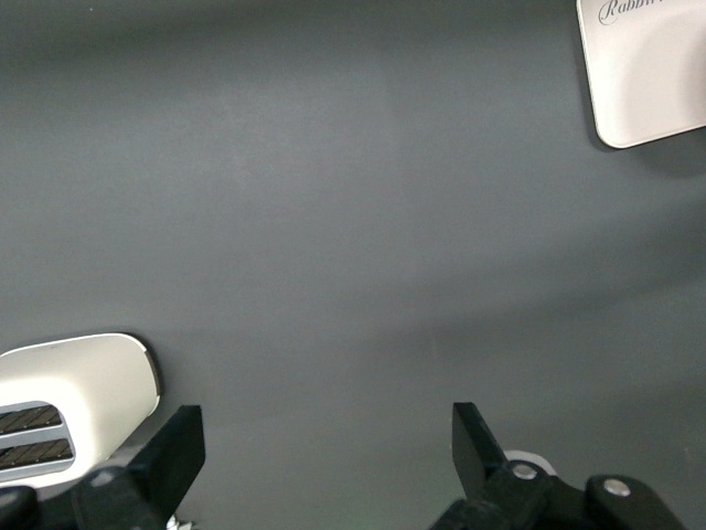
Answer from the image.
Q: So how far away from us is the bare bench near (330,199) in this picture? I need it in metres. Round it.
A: 0.58
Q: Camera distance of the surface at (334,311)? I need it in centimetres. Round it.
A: 61
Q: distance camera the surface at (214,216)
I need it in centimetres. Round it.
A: 58
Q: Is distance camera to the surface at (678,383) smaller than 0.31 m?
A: no
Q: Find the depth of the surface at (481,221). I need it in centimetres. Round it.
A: 59
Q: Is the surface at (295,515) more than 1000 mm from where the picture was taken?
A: no
